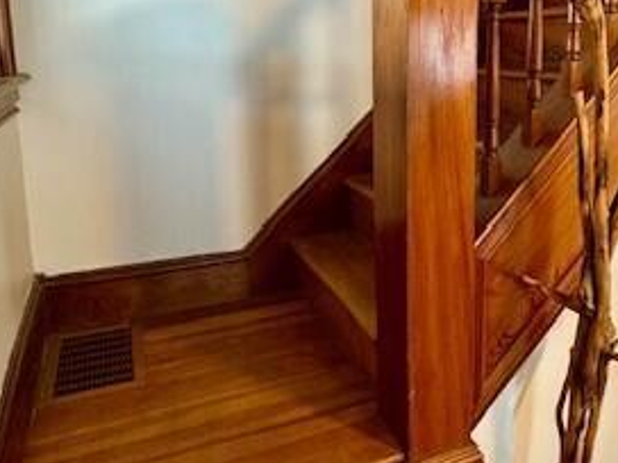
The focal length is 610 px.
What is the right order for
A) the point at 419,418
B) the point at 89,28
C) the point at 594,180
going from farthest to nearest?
the point at 89,28
the point at 419,418
the point at 594,180

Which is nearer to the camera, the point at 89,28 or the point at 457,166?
the point at 457,166

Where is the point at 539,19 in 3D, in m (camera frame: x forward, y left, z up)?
(1.22, -0.51, 0.47)

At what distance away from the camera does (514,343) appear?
138 cm

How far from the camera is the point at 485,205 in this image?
130cm

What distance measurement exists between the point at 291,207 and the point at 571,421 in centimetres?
117

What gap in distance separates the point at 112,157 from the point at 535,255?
1312mm

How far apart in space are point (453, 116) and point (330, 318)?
0.90 metres

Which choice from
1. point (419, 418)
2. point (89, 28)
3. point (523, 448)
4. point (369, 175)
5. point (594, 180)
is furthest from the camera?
point (369, 175)

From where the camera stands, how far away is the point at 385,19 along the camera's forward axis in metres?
1.11

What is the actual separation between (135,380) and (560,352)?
109 centimetres

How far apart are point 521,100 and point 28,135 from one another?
1462 mm

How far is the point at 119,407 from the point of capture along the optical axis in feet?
5.37

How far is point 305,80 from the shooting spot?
206 centimetres

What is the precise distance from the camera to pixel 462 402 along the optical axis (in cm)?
134

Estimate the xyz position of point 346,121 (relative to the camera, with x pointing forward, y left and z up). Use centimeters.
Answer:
(215, -15, 41)

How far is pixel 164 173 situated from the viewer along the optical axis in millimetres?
2017

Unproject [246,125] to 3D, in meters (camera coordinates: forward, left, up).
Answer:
(2.04, 0.20, 0.37)

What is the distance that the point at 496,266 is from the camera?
1.29m

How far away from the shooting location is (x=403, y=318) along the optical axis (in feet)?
4.04

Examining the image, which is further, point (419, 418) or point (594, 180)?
point (419, 418)

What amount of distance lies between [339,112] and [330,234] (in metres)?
0.44

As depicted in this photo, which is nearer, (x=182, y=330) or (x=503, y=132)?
(x=503, y=132)
